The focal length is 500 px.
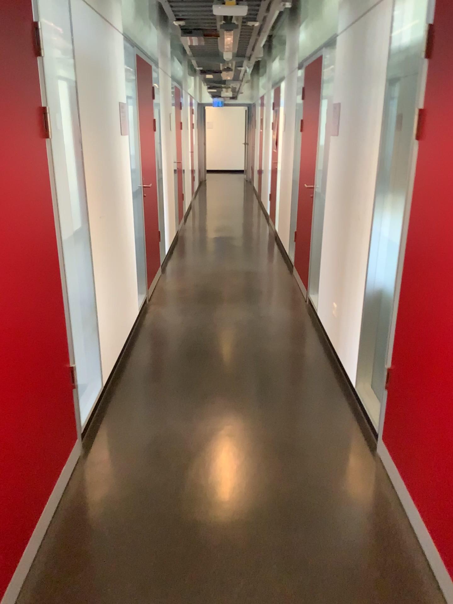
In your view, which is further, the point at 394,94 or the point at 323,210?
the point at 323,210

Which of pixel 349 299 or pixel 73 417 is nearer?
pixel 73 417

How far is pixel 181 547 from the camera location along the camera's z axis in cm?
195

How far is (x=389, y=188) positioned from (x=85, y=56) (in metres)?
1.69

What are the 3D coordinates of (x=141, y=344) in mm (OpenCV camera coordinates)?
(-636, 372, 3797)

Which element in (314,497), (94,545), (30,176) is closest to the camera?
(30,176)

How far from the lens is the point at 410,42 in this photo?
7.67ft

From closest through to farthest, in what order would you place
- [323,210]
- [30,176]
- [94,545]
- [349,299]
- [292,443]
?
[30,176] < [94,545] < [292,443] < [349,299] < [323,210]

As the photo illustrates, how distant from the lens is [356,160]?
3.06 metres

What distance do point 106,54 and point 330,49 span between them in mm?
1665

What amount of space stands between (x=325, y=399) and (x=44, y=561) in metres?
1.74

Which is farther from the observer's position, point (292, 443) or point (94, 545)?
point (292, 443)

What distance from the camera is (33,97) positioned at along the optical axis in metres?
1.82

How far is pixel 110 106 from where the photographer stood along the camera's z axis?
3160mm

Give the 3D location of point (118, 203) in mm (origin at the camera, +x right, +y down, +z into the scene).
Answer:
(-723, -622, 3369)

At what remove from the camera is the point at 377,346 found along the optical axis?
2.79 m

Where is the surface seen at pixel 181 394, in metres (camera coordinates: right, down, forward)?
(-0.27, 0.61, 3.07)

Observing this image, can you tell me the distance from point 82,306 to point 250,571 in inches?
57.9

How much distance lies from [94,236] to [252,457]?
4.77 ft

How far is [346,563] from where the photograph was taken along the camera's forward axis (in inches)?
73.6

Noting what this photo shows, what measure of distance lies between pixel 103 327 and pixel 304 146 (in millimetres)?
2747

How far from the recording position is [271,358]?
353 centimetres

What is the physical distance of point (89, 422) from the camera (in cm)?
267
